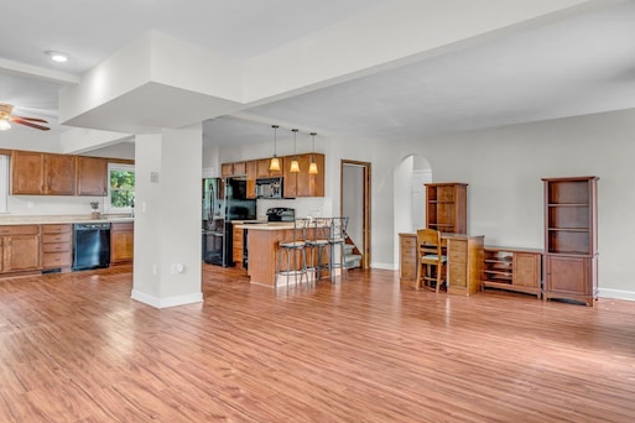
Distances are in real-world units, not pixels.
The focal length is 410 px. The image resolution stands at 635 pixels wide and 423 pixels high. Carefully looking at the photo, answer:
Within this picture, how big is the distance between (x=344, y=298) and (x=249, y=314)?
4.43ft

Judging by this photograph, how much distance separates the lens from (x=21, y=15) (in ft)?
10.2

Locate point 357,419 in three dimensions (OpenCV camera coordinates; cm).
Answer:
(22, 114, 224)

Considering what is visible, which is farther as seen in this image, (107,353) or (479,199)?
(479,199)

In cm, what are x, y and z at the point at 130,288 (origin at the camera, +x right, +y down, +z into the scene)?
(-266, 111, 604)

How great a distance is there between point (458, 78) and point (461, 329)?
2.45 meters

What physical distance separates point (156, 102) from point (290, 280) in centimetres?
345

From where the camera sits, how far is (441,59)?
3.56m

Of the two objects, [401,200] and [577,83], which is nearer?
[577,83]

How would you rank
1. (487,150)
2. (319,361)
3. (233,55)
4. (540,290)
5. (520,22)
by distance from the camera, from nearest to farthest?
(520,22), (319,361), (233,55), (540,290), (487,150)

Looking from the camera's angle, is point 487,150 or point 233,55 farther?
point 487,150

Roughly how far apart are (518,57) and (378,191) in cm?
459

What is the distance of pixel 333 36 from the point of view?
3.12 m

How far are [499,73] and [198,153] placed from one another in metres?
3.55

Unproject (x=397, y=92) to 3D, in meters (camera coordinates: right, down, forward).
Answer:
(0.90, -1.32, 4.59)

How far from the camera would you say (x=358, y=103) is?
5.10 metres

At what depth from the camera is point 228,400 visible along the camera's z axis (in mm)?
2501

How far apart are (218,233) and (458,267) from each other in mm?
4792

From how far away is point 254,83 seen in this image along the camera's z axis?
3.74 metres

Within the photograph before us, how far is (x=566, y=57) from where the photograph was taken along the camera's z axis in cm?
345

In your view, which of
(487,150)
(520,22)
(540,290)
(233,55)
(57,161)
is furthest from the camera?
(57,161)

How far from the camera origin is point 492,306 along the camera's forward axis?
4874mm

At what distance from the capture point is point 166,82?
3.35 m
